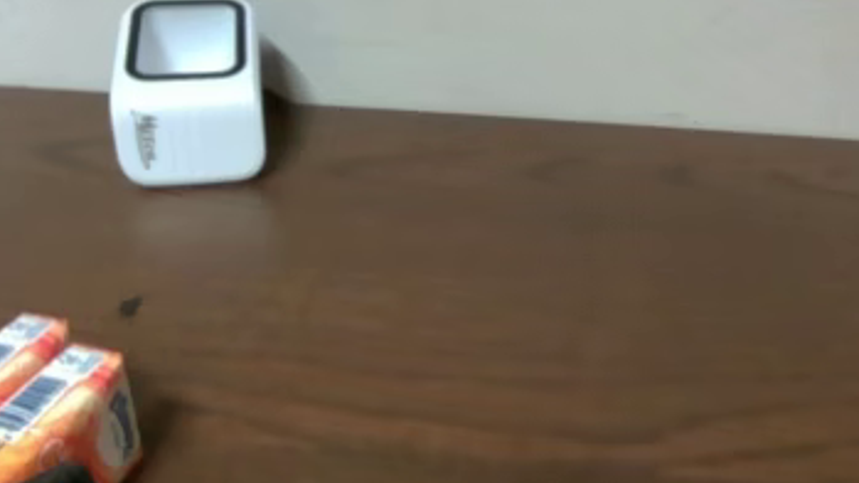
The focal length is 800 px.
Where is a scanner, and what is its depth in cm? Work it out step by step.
Pixel: (190, 89)
Edges: (109, 92), (262, 92)
Size in the image = 262 - 109 = 153 px
Real size ≈ 8.8 cm
Depth = focal length × real size / size in the image = 800 × 8.8 / 153 = 46.0 cm
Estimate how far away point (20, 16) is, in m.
0.597
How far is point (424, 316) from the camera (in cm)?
39.6
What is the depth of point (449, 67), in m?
0.601
